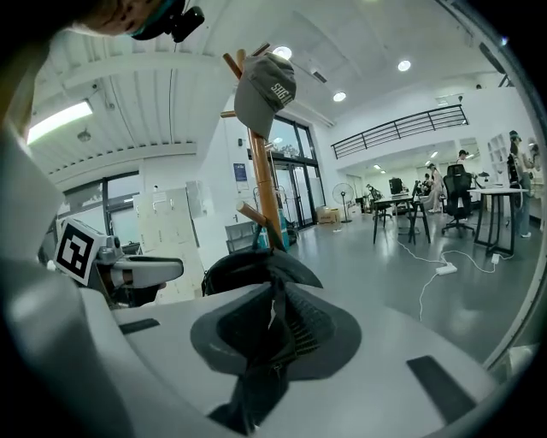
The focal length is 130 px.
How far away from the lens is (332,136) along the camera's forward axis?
213.39 inches

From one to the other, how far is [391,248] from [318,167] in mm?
4659

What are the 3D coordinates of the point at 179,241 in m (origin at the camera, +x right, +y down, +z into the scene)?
(-1.572, 0.350, 1.818)

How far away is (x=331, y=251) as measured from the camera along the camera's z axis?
2.196 metres

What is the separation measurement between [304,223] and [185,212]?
374.1 cm

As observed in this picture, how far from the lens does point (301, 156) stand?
470.6 cm

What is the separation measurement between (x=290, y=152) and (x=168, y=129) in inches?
150.03

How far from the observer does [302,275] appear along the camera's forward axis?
0.564ft

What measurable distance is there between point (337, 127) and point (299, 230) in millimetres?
5276

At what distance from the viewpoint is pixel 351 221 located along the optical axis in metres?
4.325

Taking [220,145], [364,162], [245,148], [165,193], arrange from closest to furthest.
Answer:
[165,193], [220,145], [245,148], [364,162]

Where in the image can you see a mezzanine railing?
(402,127)

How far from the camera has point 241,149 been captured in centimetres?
298.0

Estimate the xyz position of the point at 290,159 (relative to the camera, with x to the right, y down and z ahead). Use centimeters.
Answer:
(52.9, -214.5, 429.5)

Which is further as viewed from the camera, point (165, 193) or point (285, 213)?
point (285, 213)

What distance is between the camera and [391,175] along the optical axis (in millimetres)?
4333

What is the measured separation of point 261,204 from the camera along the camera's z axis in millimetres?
266

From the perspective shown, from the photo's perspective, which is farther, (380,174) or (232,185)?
(380,174)
